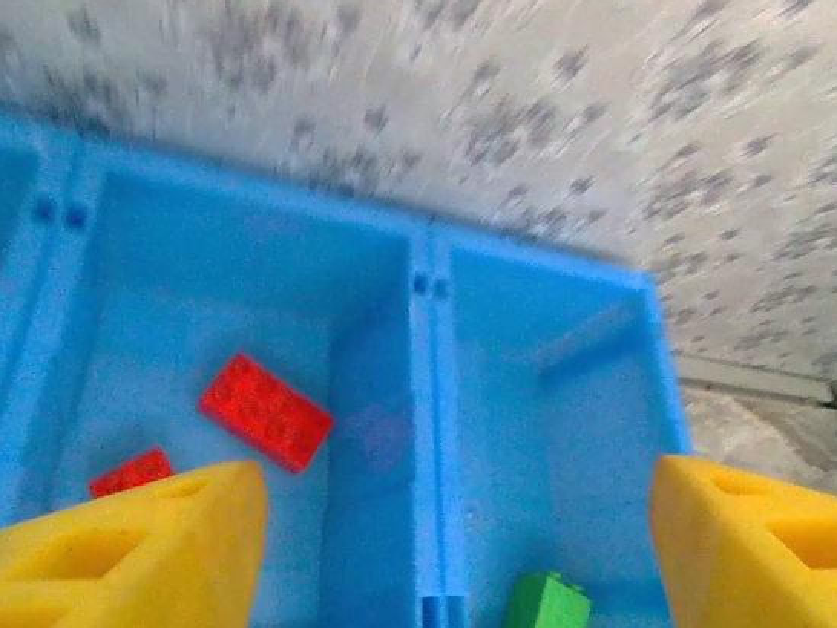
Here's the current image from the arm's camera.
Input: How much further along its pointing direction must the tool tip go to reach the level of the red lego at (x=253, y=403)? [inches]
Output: 7.0 inches
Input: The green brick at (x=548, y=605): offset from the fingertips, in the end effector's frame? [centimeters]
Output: right 5.1 centimeters / down 23.3 centimeters / forward 14.3 centimeters
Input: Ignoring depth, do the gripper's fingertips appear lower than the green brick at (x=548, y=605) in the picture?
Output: no
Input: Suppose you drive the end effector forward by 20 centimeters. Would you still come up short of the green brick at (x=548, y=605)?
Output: no
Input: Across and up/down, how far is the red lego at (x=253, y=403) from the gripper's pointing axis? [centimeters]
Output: left 10.3 centimeters / down 12.6 centimeters
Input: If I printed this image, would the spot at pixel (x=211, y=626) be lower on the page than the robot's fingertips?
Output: yes
